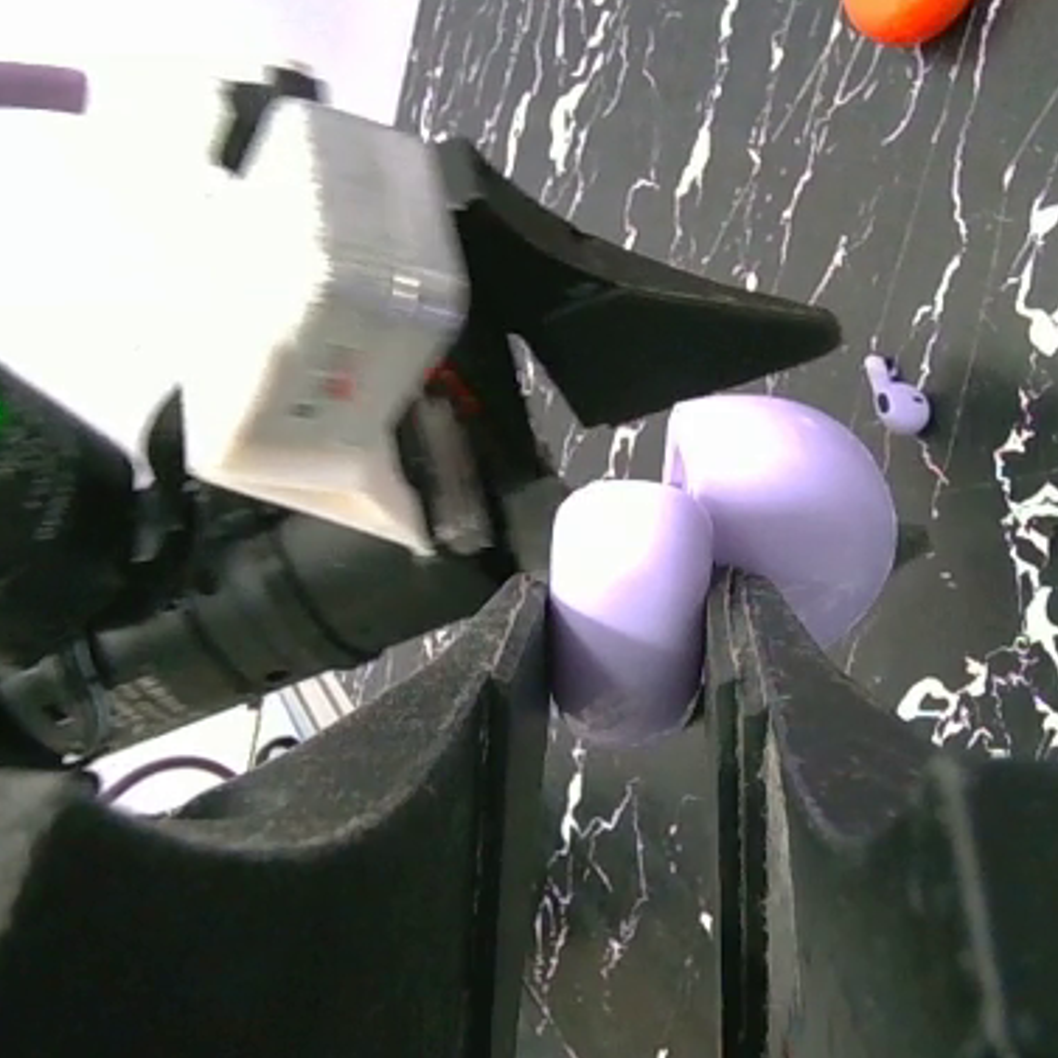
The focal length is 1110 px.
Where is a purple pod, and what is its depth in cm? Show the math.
Pixel: (632, 540)
Edge pixels: (631, 481), (631, 745)
Size in the image = 745 − 481 = 264 px
Physical size ≈ 3.3 cm
Depth = focal length × physical size ÷ size in the image = 1110 × 3.3 ÷ 264 = 13.9 cm
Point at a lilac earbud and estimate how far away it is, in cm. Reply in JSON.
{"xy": [902, 408], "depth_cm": 30.7}
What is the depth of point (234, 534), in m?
0.235
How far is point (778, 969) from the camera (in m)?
0.073
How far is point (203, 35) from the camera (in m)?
0.687
